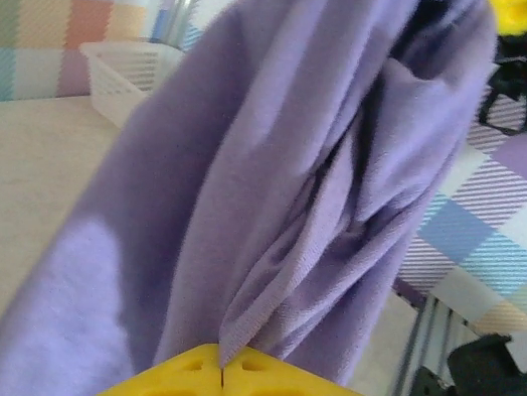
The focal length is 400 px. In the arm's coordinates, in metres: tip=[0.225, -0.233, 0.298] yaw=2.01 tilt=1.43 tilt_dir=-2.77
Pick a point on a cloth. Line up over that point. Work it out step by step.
Cloth: pixel (306, 176)
Where the gripper would land: (222, 367)
Offset right in the image ≈ 0.002 m
Offset up in the image ≈ 0.023 m
Image right, in the arm's axes = (cos(yaw), sin(yaw)) = (cos(2.01), sin(2.01)) = (-0.425, 0.905)
Image up, in the arm's axes = (-sin(yaw), cos(yaw)) = (-0.905, -0.425)
Move = offset right × image right + offset up × image up = 0.002 × (-0.425, 0.905) + 0.023 × (-0.905, -0.425) = (-0.022, -0.008) m
Target = tip + move = (0.225, -0.233) + (-0.022, -0.008) = (0.203, -0.241) m
Length of the move = √((-0.022)² + (-0.008)²) = 0.023 m
Lined up before moving (within 0.02 m)? 0.023 ≥ 0.02, so no
